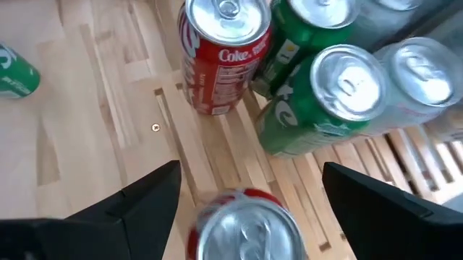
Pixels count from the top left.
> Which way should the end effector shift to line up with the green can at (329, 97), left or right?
Right.
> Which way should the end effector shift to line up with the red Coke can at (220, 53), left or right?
Left.
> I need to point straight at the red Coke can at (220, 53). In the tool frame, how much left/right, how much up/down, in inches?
Left: 0.8 in / up: 1.9 in.
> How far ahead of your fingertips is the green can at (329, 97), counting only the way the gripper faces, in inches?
About 1.7 in.
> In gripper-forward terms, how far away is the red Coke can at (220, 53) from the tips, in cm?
About 5.8 cm.
